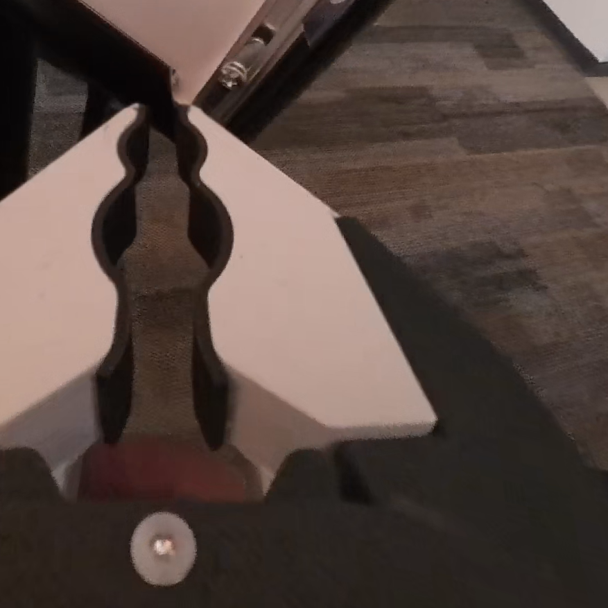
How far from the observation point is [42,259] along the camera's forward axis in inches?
3.13

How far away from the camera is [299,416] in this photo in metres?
0.072

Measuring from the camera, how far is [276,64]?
0.434ft

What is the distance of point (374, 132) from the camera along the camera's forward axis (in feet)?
5.140
